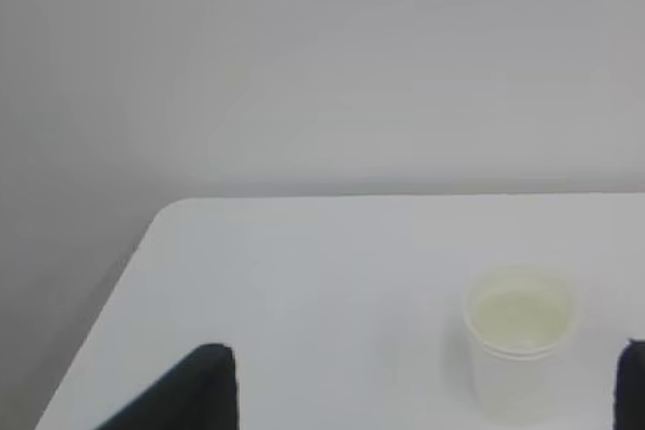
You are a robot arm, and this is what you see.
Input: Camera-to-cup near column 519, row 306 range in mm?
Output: 456
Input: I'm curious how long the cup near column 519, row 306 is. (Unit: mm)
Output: 100
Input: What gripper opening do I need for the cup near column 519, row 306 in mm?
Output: 59
